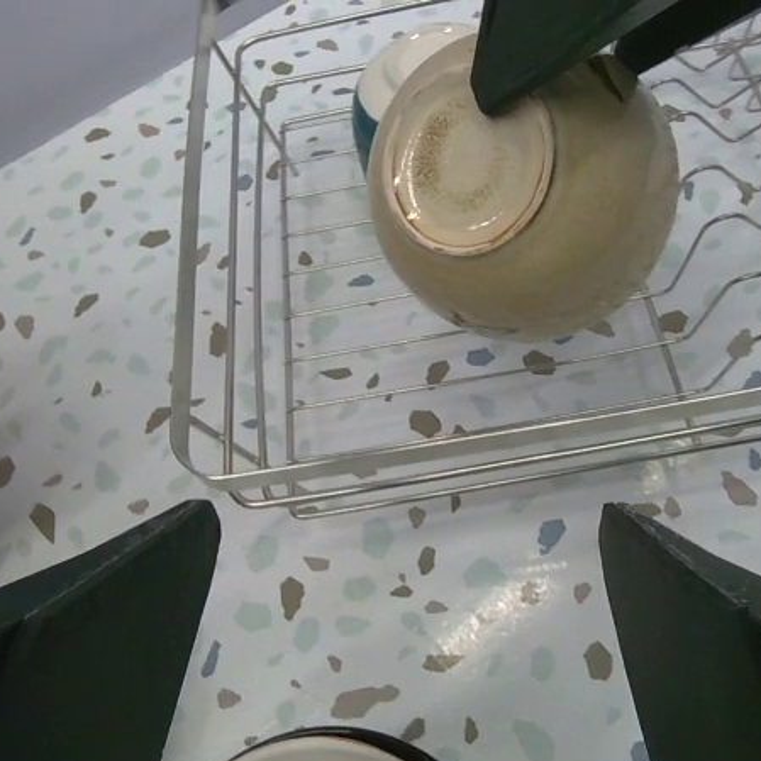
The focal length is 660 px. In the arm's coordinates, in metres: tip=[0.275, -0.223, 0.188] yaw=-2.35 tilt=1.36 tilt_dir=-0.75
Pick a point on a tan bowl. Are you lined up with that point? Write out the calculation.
Tan bowl: pixel (522, 221)
Spot straight below the gripper: (474, 653)
Error right in the picture ≈ 0.031 m
Error up in the picture ≈ 0.098 m
Picture right, in the arm's axes = (cos(yaw), sin(yaw)) = (cos(-2.35), sin(-2.35)) = (-0.703, -0.711)
Picture up, in the arm's axes = (-sin(yaw), cos(yaw)) = (0.711, -0.703)
Move = error right · picture right + error up · picture up = 0.031 · (-0.703, -0.711) + 0.098 · (0.711, -0.703) = (0.048, -0.091) m
New position = tip + move = (0.275, -0.223) + (0.048, -0.091) = (0.323, -0.314) m
Distance to move = √(0.048² + (-0.091)²) = 0.103 m
Lined up (within 0.02 m)? 0.103 ≥ 0.02, so no
